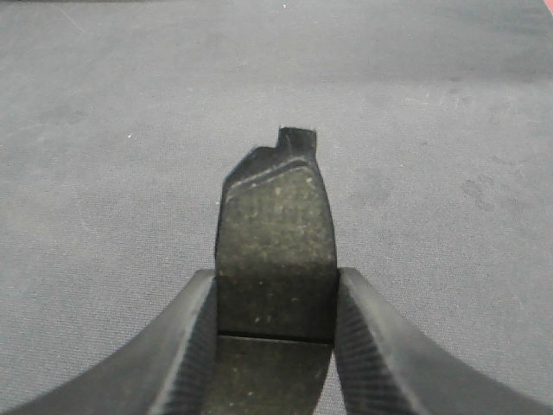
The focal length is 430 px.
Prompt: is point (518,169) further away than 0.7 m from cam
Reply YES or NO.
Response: NO

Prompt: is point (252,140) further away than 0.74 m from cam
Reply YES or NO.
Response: NO

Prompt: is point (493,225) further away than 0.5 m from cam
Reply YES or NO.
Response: NO

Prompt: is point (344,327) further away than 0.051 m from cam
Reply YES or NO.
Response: YES

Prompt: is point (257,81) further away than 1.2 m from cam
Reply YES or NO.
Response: NO

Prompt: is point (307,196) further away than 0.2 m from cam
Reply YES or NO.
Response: NO

